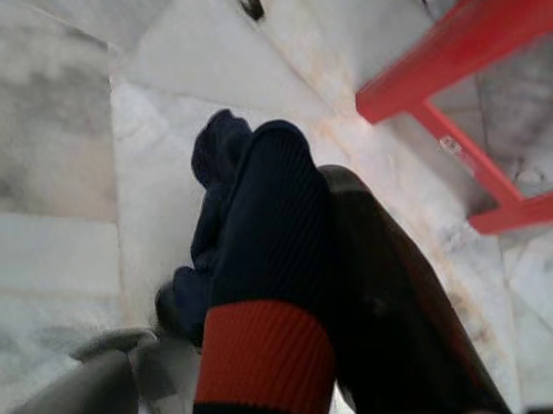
The camera is separated from the pale marble floor seen at [46, 162] by 60.0cm.
Pixel [278, 340] is at a depth of 7.2cm.
The camera sees pixel [109, 130] at a depth of 61.6cm.
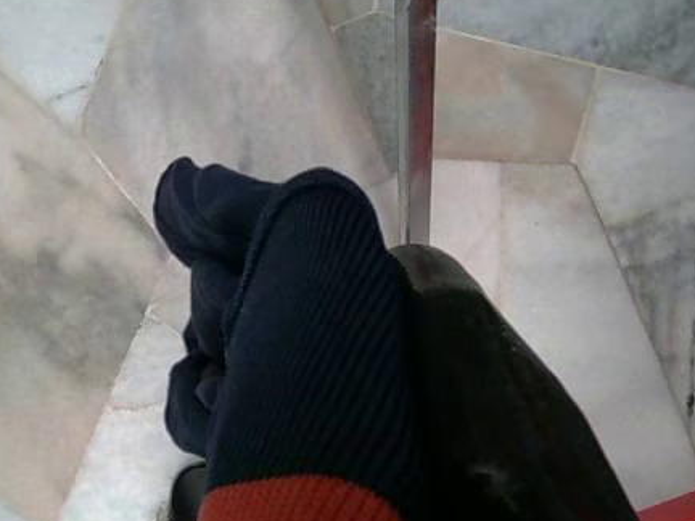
The camera is separated from pixel [150, 68] by 67.1cm.
The dark garment seen at [303, 397] is at a depth of 6.2cm.
The camera sees pixel [407, 389] at a depth of 6.4cm.
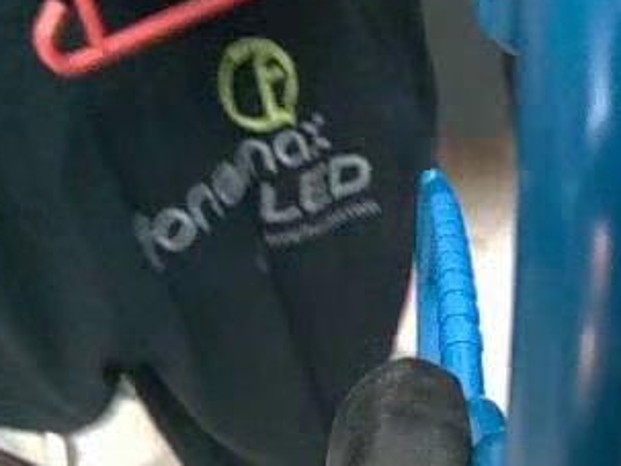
The camera is separated from pixel [570, 60] by 4.5cm.
Pixel [441, 374] is at a depth of 8.3cm.
The camera sees pixel [292, 253] at a depth of 57.7cm.
